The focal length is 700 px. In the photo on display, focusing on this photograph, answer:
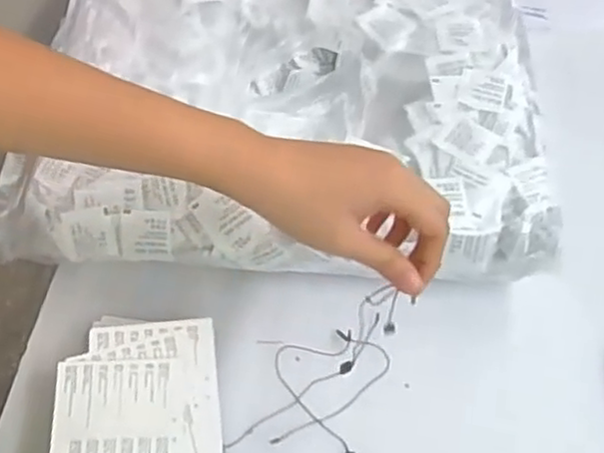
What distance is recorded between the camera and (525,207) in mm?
555

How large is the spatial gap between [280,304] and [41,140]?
10.63 inches

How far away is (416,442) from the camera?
554 millimetres

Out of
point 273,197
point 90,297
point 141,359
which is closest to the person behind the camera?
point 273,197

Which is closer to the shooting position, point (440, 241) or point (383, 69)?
point (440, 241)

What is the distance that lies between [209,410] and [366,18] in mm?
370

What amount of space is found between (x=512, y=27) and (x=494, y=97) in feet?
0.286

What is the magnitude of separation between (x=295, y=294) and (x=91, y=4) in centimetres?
33.3

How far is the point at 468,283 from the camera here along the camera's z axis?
59.7cm

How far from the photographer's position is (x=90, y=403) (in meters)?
0.496

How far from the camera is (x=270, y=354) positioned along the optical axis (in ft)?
1.876

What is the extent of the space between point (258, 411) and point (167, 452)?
0.285 ft

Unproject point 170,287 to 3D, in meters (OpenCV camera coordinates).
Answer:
(-0.111, 0.051, 0.587)

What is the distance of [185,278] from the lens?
0.592 meters

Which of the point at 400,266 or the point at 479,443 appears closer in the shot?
the point at 400,266

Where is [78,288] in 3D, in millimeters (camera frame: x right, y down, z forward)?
(-185, 51, 571)

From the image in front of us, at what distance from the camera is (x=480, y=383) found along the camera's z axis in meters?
0.578

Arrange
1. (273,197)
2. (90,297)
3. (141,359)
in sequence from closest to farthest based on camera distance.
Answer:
(273,197)
(141,359)
(90,297)

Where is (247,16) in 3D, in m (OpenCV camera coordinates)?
(-0.051, -0.195, 0.635)

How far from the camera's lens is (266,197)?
38.6 centimetres

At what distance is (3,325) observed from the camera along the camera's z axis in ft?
4.496

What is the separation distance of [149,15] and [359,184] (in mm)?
357

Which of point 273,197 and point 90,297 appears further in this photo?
point 90,297
